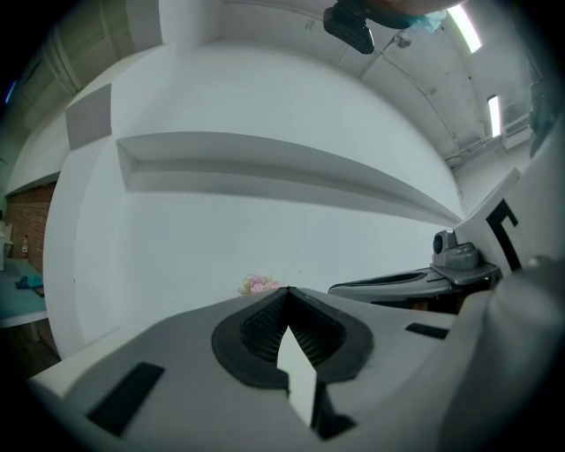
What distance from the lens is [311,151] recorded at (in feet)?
1.393

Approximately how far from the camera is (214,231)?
0.435 m

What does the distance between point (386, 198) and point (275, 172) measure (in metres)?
0.705

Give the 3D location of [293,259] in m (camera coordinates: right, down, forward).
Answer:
(0.038, 0.128, 0.489)

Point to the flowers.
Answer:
[257, 283]

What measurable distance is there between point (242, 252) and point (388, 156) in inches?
30.51

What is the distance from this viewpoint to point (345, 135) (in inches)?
16.95

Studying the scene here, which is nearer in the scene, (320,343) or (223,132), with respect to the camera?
(320,343)

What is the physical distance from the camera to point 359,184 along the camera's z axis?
0.631 metres

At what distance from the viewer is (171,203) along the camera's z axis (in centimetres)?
40.7

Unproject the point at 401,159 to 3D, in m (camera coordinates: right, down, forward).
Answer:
(0.623, -0.354, 0.525)

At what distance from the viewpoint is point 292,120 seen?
37.7 cm

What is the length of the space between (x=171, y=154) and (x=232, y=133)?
0.279 m

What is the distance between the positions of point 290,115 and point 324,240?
1.605 ft

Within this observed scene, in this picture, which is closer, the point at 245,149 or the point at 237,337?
the point at 237,337

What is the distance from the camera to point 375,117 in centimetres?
47.0

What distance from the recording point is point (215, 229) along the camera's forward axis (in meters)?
0.437
